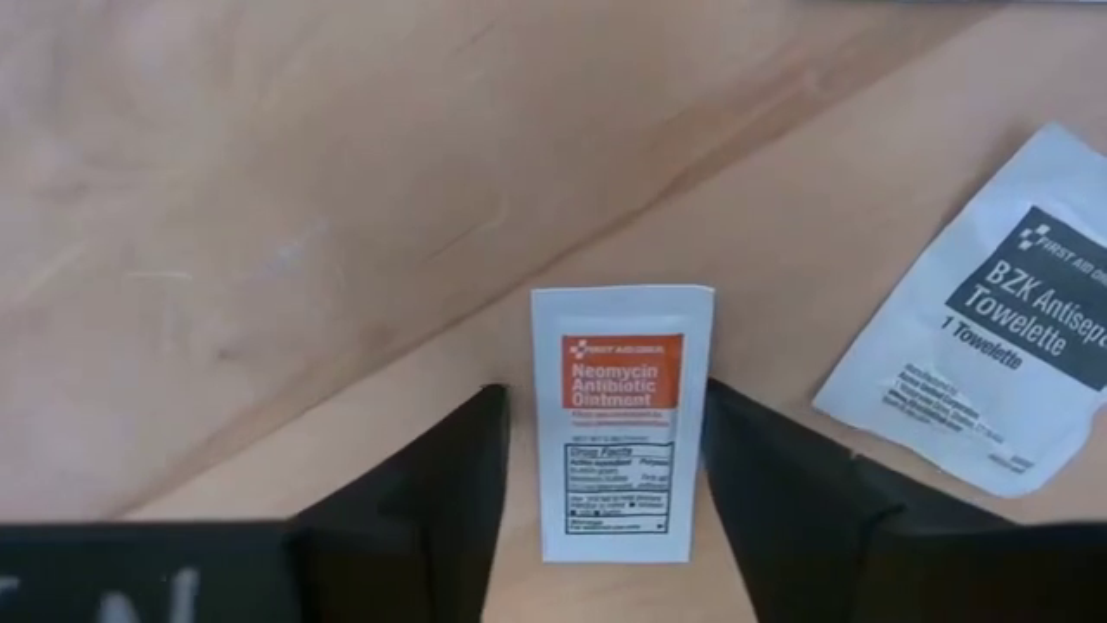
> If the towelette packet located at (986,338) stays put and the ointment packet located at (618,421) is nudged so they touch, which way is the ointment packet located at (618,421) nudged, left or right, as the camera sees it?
right
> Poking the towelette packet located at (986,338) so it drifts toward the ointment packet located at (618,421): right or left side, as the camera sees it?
right
